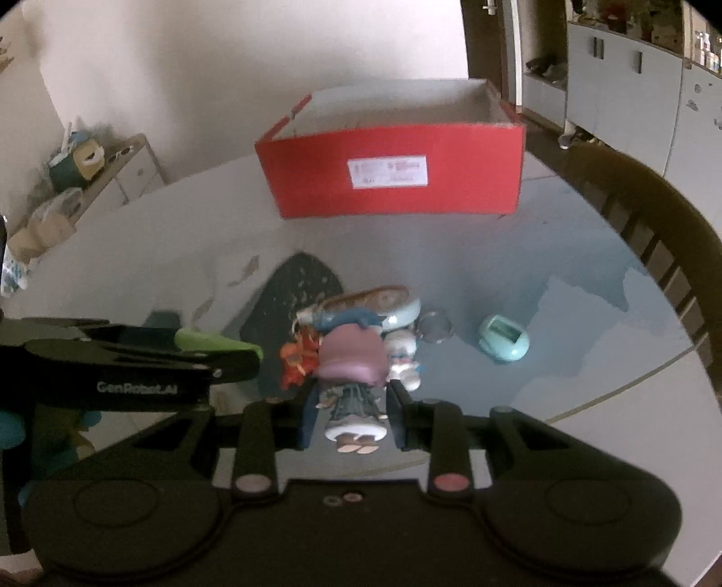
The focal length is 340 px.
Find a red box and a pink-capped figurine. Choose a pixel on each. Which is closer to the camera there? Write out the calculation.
Red box: pixel (393, 176), depth ≈ 31.7 cm
Pink-capped figurine: pixel (353, 375), depth ≈ 14.8 cm
Depths: 14.8 < 31.7
Closer to the camera: pink-capped figurine
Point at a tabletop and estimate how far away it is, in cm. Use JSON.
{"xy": [609, 325], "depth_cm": 21.6}
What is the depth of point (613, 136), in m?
1.406
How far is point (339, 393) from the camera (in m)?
0.145
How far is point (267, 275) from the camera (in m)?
0.329
